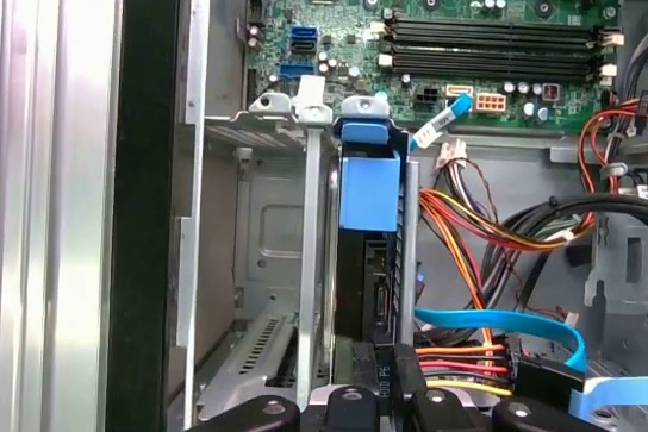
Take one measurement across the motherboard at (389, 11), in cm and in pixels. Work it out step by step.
Real span ≈ 24.4 cm
Edge pixels: (248, 11), (618, 11)
Apparent span = 618 - 248 = 370 px
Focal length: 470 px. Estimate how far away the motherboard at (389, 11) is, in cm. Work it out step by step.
Distance from the camera = focal length · real span / apparent span = 470 · 24.4 / 370 = 31.0 cm
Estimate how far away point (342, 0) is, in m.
0.31
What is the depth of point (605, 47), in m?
0.30
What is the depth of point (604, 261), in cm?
26.9
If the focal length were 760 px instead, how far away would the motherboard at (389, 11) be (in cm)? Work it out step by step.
Distance from the camera = focal length · real span / apparent span = 760 · 24.4 / 370 = 50.1 cm
